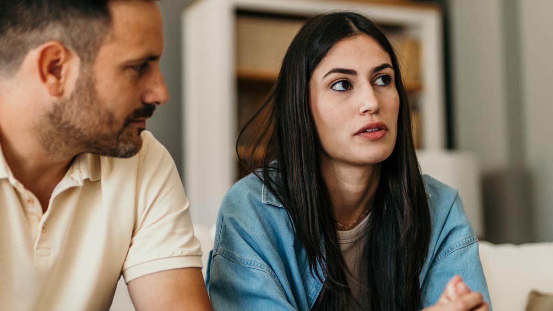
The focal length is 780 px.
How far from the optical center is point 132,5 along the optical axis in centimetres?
120

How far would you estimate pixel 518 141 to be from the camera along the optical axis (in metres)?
3.36

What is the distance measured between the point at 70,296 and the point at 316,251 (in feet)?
1.51

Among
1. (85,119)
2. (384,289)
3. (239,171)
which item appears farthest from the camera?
(239,171)

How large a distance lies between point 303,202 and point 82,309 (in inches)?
18.3

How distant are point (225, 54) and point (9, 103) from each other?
2.00 m

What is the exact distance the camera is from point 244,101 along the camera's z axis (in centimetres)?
342

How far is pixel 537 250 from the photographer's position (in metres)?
2.05

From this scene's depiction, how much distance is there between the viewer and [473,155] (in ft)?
10.9

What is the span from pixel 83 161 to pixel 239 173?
6.31 ft

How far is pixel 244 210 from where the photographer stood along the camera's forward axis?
1.43 metres

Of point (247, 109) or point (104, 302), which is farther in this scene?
point (247, 109)

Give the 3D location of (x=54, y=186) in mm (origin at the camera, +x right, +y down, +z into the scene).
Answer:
(-364, 51, 1264)

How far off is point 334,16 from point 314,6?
1836 mm

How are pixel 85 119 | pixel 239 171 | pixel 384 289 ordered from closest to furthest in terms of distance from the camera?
pixel 85 119
pixel 384 289
pixel 239 171

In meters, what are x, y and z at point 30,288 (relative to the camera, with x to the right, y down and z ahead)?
(-0.38, 0.20, 1.18)

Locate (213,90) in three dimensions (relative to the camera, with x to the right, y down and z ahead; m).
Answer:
(-0.26, -0.27, 3.23)

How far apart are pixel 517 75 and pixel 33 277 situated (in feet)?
8.74

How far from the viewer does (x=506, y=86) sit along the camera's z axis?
3.36 metres

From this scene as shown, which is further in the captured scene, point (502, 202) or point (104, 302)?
point (502, 202)

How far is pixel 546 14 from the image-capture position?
3253 mm

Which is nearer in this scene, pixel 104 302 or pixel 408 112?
pixel 104 302

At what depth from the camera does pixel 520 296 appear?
1.92m
